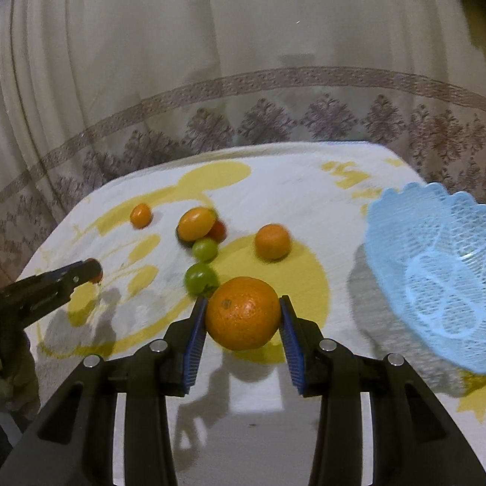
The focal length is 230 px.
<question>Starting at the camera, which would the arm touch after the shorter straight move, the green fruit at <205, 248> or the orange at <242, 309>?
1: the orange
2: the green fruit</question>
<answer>1</answer>
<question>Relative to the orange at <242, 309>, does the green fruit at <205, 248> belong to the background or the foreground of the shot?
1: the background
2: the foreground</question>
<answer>1</answer>
